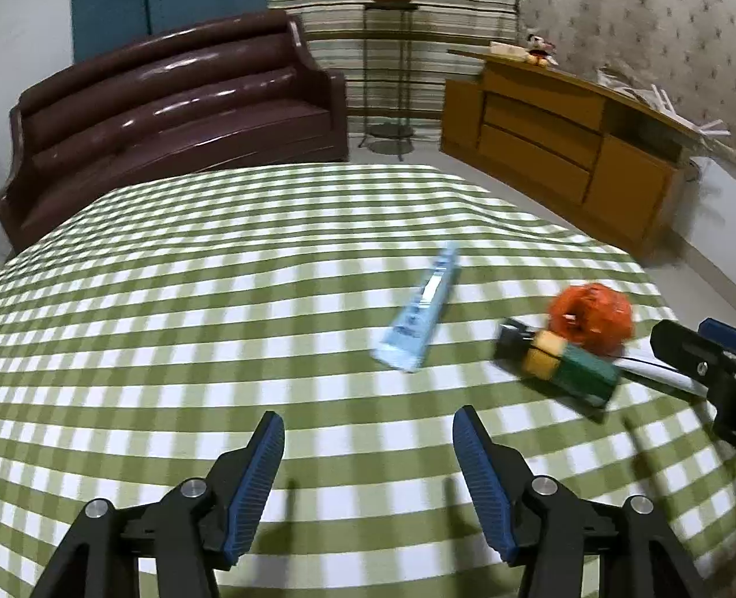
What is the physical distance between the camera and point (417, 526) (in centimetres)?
11.7

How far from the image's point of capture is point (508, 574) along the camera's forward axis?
0.10 m

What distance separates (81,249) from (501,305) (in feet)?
1.35

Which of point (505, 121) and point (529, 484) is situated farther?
point (505, 121)

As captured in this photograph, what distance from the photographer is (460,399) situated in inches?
6.31

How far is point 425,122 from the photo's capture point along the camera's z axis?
6.579 ft

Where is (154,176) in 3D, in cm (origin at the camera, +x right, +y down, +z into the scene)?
(-91.2, -54.6, 127.4)

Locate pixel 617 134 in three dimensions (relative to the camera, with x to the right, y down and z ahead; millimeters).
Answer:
(1024, -712, 1097)

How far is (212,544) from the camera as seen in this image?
2.21 inches

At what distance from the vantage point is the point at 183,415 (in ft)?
0.51

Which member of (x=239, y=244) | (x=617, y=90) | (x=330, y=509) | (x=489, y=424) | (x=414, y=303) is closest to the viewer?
(x=330, y=509)

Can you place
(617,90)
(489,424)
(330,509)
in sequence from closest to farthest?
(330,509), (489,424), (617,90)

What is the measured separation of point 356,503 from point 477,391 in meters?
0.08

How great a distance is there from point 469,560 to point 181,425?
144mm

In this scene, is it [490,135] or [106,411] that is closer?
[106,411]

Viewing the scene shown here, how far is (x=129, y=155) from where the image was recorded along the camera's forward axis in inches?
50.57

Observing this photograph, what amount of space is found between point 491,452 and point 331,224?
0.822 ft

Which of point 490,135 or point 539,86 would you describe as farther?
point 490,135

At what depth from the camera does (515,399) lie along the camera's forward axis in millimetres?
159

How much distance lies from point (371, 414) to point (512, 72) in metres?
1.71

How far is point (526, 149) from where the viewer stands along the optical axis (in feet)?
4.78

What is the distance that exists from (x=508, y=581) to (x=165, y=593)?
0.12m

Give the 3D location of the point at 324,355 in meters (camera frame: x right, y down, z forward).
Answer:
(-0.022, 0.029, 0.182)
